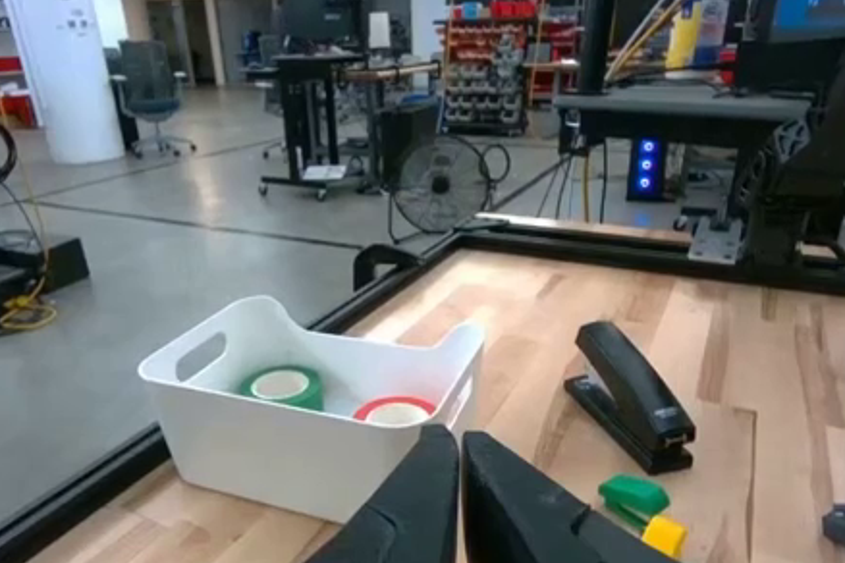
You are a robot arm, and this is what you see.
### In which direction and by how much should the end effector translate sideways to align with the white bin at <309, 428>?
left: 2.4 in

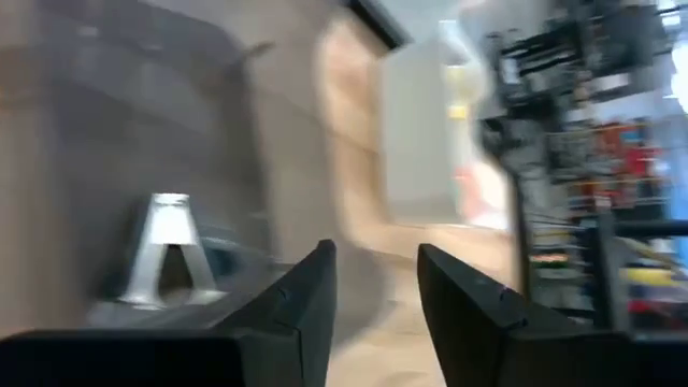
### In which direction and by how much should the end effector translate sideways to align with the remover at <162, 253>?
left: 3.8 in

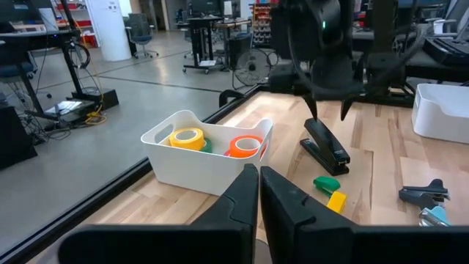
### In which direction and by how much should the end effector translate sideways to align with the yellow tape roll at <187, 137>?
left: 4.1 in

